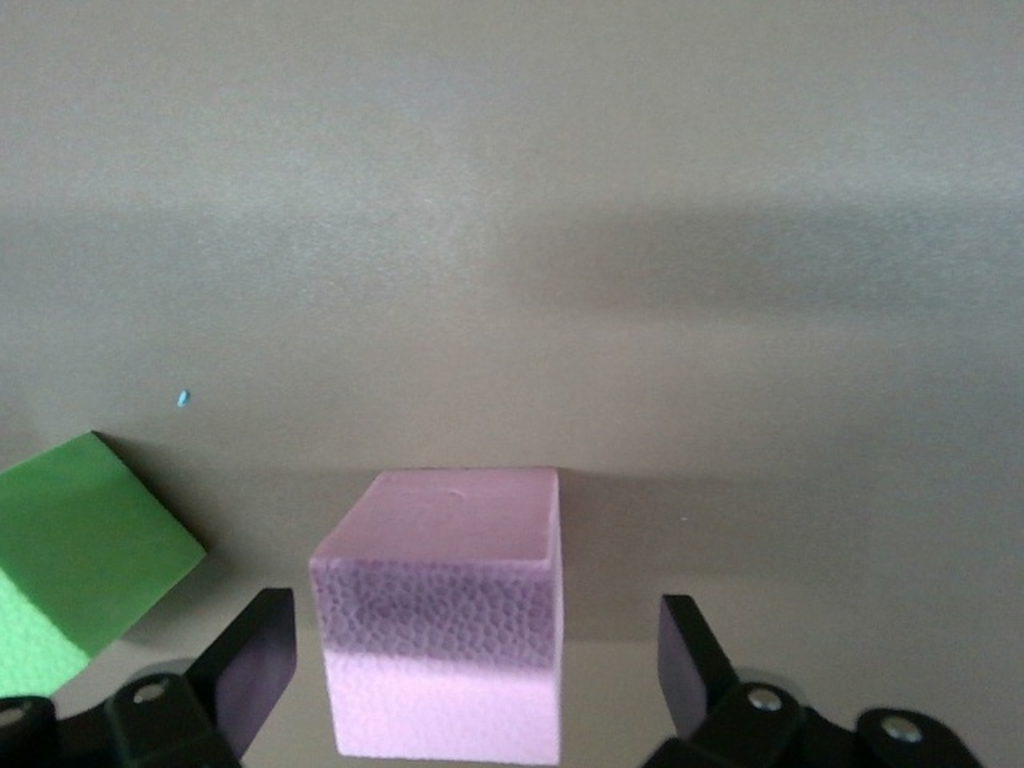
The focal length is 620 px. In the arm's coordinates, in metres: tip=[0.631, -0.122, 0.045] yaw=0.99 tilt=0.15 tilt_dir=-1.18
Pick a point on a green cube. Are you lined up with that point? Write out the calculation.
Green cube: pixel (93, 551)
Where the gripper would land: (478, 625)
Error right in the picture ~ -0.123 m
Error up in the picture ~ 0.010 m
Picture right, in the arm's axes = (cos(yaw), sin(yaw)) = (cos(0.99), sin(0.99)) = (0.549, 0.836)
Picture up, in the arm's axes = (-sin(yaw), cos(yaw)) = (-0.836, 0.549)
Move = error right * picture right + error up * picture up = -0.123 * (0.549, 0.836) + 0.010 * (-0.836, 0.549) = (-0.076, -0.097) m
New position = tip + move = (0.631, -0.122) + (-0.076, -0.097) = (0.555, -0.219) m
Length of the move = sqrt((-0.076)**2 + (-0.097)**2) = 0.123 m
Lined up (within 0.02 m)? 0.123 >= 0.02, so no
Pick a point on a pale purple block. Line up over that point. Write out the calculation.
Pale purple block: pixel (439, 575)
Where the gripper would land: (478, 625)
Error right in the picture ~ -0.008 m
Error up in the picture ~ 0.021 m
Picture right, in the arm's axes = (cos(yaw), sin(yaw)) = (cos(0.99), sin(0.99)) = (0.549, 0.836)
Picture up, in the arm's axes = (-sin(yaw), cos(yaw)) = (-0.836, 0.549)
Move = error right * picture right + error up * picture up = -0.008 * (0.549, 0.836) + 0.021 * (-0.836, 0.549) = (-0.022, 0.005) m
New position = tip + move = (0.631, -0.122) + (-0.022, 0.005) = (0.609, -0.117) m
Length of the move = sqrt((-0.022)**2 + 0.005**2) = 0.023 m
Already lined up (within 0.02 m)? 0.023 >= 0.02, so no
